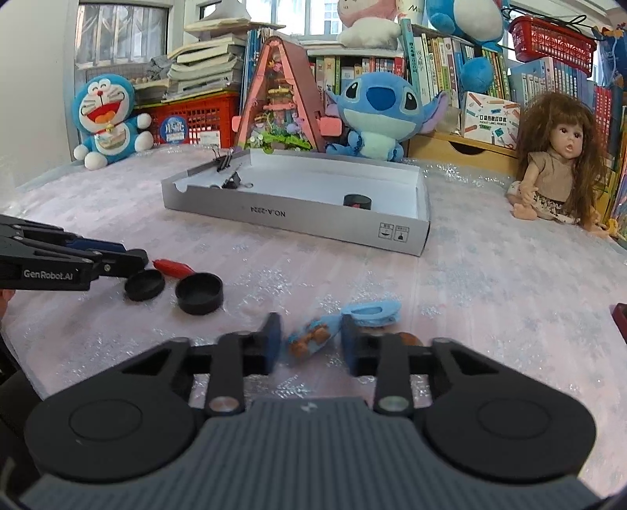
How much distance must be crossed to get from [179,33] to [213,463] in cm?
114.6

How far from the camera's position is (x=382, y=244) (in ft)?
0.855

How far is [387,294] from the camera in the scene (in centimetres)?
20.9

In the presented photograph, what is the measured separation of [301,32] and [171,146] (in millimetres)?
550

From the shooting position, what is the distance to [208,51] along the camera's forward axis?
0.524m

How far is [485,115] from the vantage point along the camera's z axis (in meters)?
0.451

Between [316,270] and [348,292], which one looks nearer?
[348,292]

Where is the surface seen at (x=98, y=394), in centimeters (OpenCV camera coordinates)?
(-5.0, 3.4, 4.9)

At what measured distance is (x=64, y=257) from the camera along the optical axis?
0.128 meters

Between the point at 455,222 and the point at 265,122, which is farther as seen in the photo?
the point at 265,122

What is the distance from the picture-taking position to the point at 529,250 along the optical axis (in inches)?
10.80

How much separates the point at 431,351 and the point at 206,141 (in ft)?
2.298

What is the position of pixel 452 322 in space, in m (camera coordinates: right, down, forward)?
(0.099, 0.051, 0.182)

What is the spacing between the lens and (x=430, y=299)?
205mm

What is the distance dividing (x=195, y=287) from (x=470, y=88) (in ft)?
1.927

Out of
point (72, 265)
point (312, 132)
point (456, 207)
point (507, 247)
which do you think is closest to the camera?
point (72, 265)

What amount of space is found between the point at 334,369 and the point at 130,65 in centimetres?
95.0

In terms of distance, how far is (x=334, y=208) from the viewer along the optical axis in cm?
26.0

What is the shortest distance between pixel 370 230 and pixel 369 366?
181mm

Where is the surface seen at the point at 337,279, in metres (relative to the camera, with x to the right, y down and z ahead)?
(0.022, 0.023, 0.224)

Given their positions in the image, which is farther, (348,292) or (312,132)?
(312,132)

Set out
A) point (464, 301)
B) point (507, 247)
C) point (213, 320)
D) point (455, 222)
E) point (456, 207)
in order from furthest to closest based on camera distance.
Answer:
point (456, 207) → point (455, 222) → point (507, 247) → point (464, 301) → point (213, 320)

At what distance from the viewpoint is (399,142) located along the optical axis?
0.474 m
